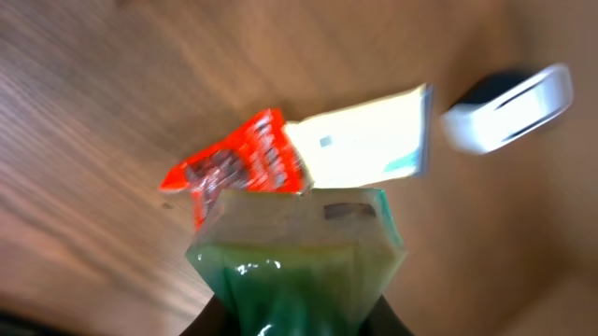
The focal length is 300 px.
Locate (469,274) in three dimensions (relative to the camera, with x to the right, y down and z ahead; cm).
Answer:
(37.7, 23.6, 66.7)

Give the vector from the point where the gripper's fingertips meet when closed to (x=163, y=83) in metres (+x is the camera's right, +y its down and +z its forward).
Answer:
(-0.142, -0.124, 0.223)

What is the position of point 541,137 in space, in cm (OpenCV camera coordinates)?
(46.3, -6.0, 57.3)

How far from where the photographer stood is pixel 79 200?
1.092 ft

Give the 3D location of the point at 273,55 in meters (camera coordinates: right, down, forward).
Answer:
(-0.030, -0.130, 0.347)

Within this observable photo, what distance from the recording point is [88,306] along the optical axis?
38.4 centimetres

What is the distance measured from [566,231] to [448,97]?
592 mm

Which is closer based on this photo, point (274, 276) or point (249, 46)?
point (274, 276)

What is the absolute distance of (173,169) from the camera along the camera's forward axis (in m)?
0.33

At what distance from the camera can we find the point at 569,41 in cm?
49.9

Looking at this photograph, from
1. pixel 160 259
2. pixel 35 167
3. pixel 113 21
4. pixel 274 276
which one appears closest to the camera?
pixel 274 276

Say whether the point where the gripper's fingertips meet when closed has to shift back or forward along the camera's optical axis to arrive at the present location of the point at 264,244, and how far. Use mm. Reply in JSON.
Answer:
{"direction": "back", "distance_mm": 25}

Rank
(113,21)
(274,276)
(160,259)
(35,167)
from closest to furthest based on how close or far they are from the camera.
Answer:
1. (274,276)
2. (113,21)
3. (35,167)
4. (160,259)

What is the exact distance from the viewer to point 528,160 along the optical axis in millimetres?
585

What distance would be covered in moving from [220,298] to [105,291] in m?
0.41

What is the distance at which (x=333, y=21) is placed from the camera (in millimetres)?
357

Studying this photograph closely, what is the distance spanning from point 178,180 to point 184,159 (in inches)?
1.56

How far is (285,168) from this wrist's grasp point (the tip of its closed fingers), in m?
0.29

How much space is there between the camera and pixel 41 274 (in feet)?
1.15

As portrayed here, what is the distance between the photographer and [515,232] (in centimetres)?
66.9

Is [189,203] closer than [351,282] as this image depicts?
No

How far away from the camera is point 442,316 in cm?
69.6

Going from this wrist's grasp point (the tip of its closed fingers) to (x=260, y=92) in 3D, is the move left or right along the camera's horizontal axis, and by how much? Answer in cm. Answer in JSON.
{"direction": "left", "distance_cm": 4.5}

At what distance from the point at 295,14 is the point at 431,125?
0.27m

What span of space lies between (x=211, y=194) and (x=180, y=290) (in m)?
0.18

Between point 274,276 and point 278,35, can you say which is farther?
point 278,35

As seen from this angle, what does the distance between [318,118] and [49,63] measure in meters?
0.27
